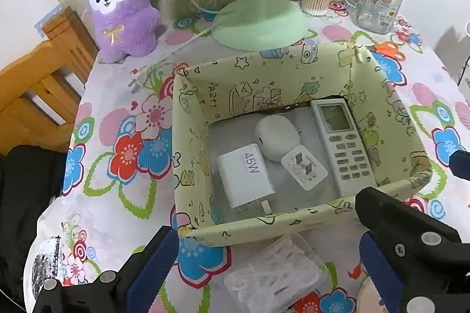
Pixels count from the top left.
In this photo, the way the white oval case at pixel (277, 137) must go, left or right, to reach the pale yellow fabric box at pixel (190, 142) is left.
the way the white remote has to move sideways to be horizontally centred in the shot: left.
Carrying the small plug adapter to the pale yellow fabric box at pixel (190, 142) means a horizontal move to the left in the frame.
